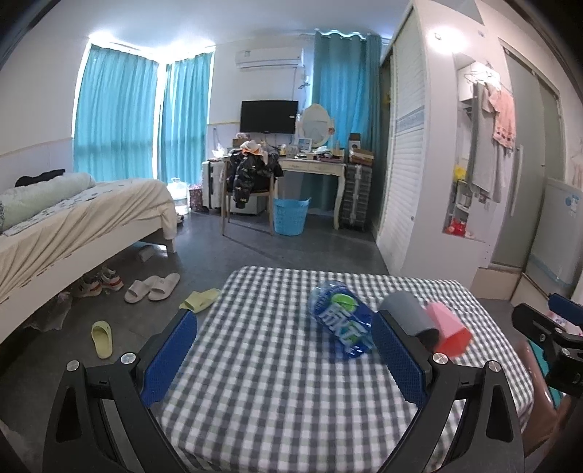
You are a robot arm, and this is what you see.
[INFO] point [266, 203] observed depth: 106.3 in
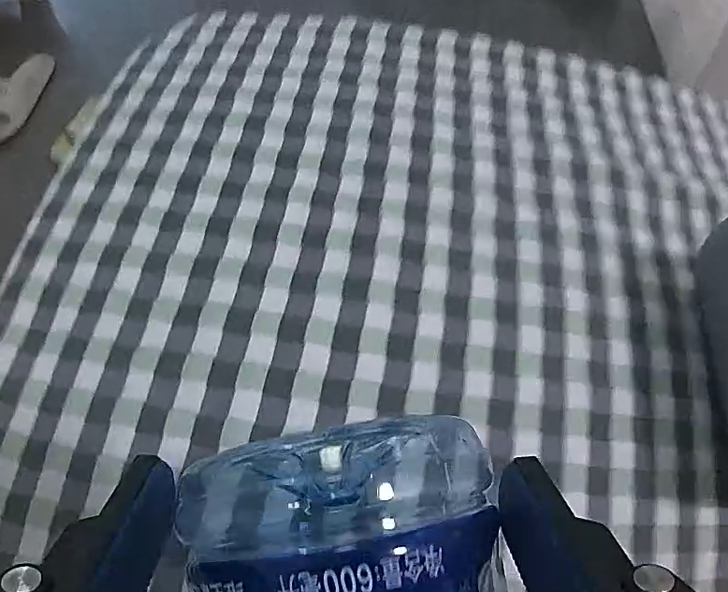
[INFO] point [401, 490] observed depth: 3.9 in
